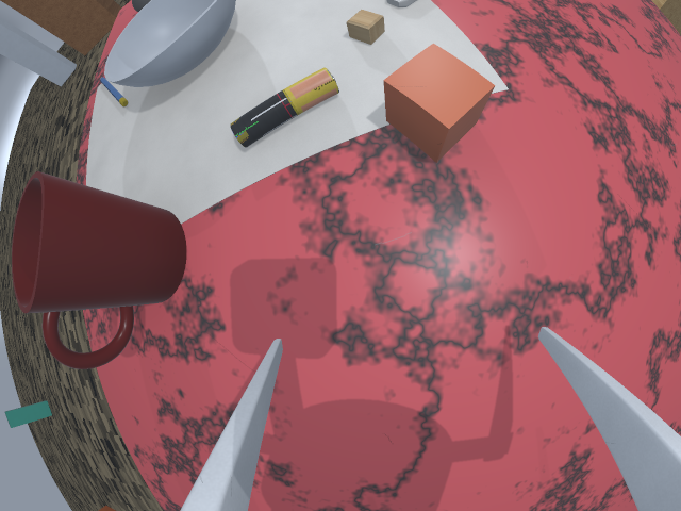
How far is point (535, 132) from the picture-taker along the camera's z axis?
127 millimetres

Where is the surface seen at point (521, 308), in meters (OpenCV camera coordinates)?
(0.096, 0.028, 0.123)

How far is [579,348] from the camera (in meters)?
0.114

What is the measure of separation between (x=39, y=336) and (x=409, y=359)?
2.639 meters

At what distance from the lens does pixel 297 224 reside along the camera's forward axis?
148mm

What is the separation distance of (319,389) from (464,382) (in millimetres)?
78

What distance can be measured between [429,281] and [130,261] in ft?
0.504

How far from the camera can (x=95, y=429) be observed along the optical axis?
3.239 feet

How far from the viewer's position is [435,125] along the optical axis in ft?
0.347

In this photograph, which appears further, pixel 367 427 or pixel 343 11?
pixel 343 11

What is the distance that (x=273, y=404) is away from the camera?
14.4cm

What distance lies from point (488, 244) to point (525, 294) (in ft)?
0.112

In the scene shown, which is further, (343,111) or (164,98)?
(164,98)

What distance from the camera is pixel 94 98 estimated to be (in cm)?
21.3

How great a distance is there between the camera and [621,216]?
11.2cm

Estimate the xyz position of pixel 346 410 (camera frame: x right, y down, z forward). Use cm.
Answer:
(0.3, 8.5, 13.6)

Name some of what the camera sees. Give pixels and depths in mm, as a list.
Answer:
- bowl [160, 33]: 168 mm
- battery [284, 106]: 137 mm
- pencil [114, 92]: 191 mm
- mug [92, 259]: 90 mm
- cube [435, 100]: 101 mm
- block [366, 27]: 132 mm

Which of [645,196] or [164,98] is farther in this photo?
[164,98]
